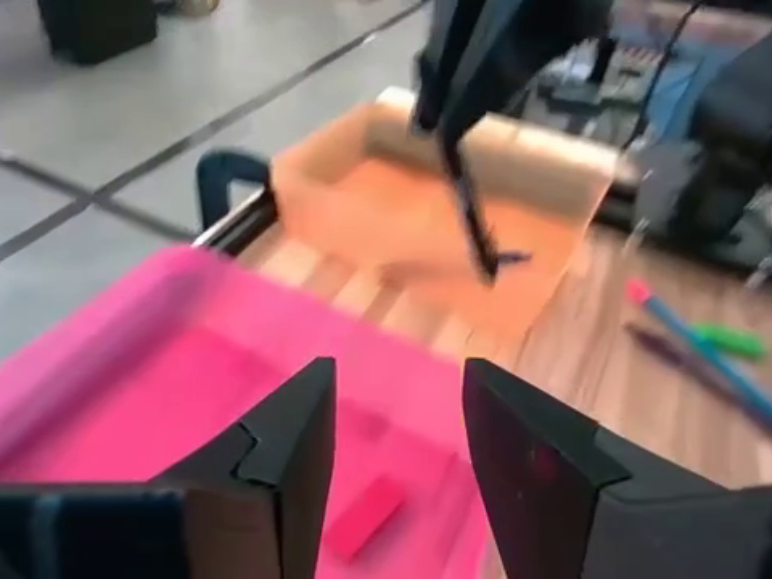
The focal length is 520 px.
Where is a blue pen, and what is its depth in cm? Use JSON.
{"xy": [763, 404], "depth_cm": 36.1}
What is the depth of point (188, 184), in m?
2.160
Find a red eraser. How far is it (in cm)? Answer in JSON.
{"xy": [377, 504], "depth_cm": 28.8}
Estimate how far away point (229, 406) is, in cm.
33.5
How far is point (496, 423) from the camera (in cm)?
8.7
